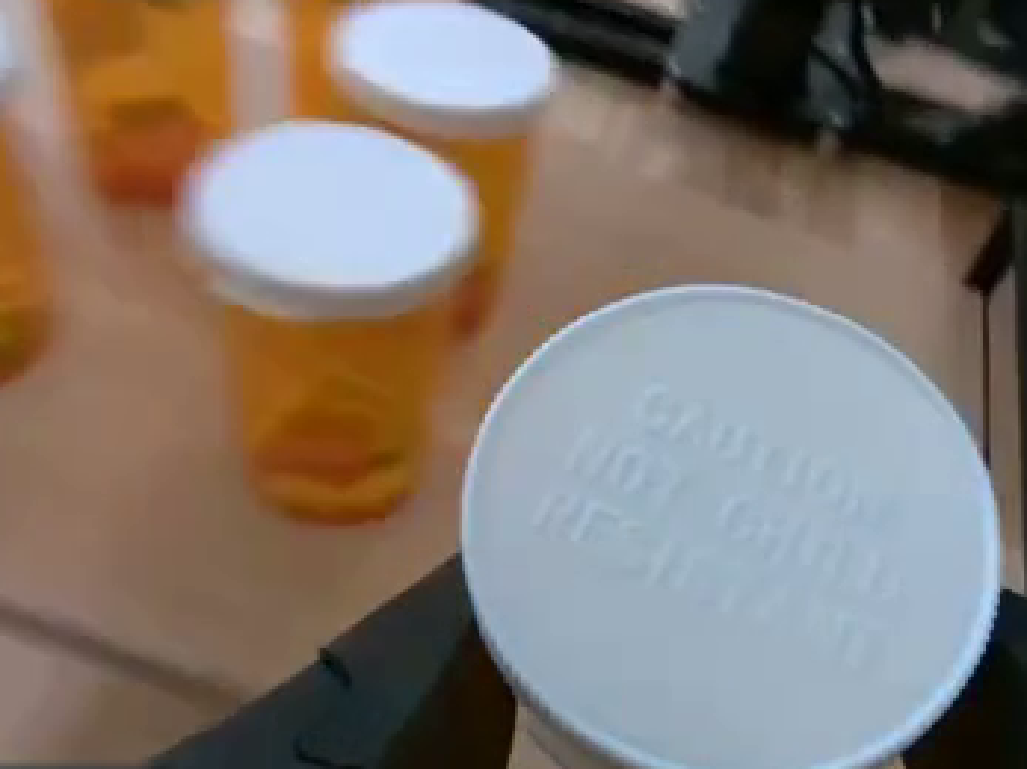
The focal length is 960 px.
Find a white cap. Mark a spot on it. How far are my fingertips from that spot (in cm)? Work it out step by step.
Where the fingertips would meet: at (716, 586), depth ~ 11.0 cm
White cap: at (735, 557), depth ~ 7.8 cm
Forward = object depth - fingertip depth = 7.8 - 11.0 = -3.2 cm
Right of the fingertips ~ -0.1 cm
Down from the fingertips ~ -0.8 cm
Distance = sqrt(forward**2 + right**2 + down**2) = sqrt((-3.2)**2 + (-0.1)**2 + (-0.8)**2) = 3.3 cm
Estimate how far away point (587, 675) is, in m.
0.07
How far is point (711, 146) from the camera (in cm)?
60.1
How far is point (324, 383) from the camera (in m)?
0.16
